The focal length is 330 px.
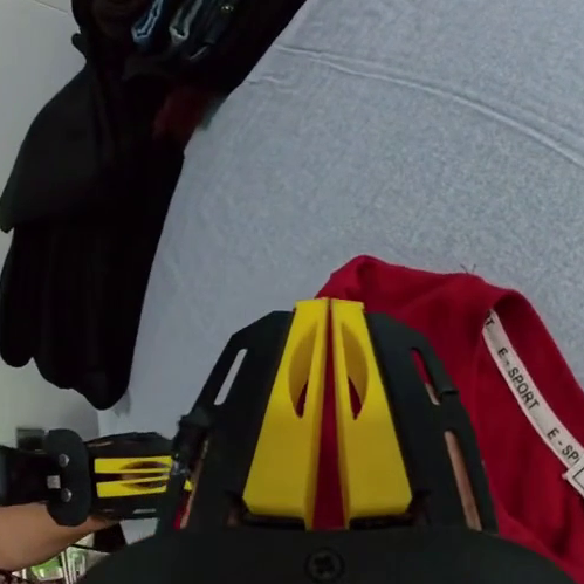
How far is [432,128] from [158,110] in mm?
332

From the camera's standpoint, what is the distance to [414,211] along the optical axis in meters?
0.17

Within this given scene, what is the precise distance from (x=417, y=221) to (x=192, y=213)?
0.25 m

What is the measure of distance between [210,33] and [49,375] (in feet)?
1.34

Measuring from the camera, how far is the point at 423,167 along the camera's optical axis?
0.546 ft

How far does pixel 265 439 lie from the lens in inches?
2.79

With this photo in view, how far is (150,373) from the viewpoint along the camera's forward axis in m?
0.35

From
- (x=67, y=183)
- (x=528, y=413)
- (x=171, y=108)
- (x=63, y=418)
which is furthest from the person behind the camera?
(x=63, y=418)

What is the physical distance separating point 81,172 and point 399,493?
1.218 feet

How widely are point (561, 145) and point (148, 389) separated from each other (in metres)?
0.42

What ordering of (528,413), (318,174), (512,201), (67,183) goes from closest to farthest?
(528,413) < (512,201) < (318,174) < (67,183)

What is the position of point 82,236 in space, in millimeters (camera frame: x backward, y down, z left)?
(-327, -63, 233)

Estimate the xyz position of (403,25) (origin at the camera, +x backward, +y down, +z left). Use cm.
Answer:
(-19.4, -20.4, -7.6)

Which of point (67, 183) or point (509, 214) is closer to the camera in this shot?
point (509, 214)

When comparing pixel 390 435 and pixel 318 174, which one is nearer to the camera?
pixel 390 435

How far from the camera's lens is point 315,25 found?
10.54 inches

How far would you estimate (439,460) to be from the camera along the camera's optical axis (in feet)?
0.20

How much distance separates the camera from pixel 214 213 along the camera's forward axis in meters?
0.31

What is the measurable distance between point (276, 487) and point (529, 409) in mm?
109

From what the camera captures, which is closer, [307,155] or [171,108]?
[307,155]

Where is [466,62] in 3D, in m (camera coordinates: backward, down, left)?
(-0.156, -0.143, -0.101)

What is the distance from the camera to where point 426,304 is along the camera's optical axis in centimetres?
13.9

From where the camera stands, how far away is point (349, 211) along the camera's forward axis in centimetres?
19.7
